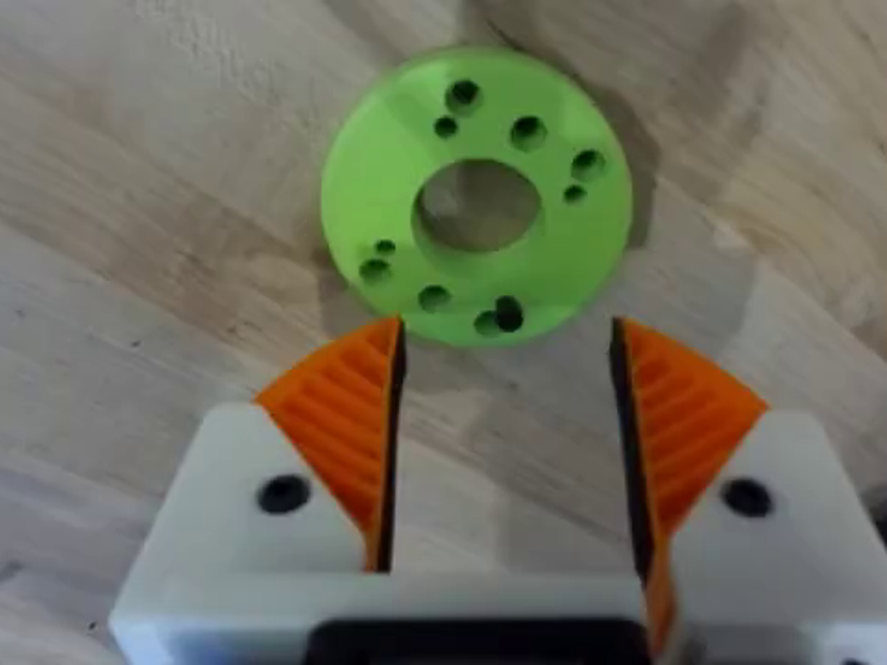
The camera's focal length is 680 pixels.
What would you say the width of the green disc is?
a: 2.4cm
b: 8.7cm
c: 1.3cm
d: 4.6cm
Answer:
b: 8.7cm
How far off is the green disc from whoever took this picture?
a: 84.3cm
b: 17.9cm
c: 38.8cm
Answer:
b: 17.9cm
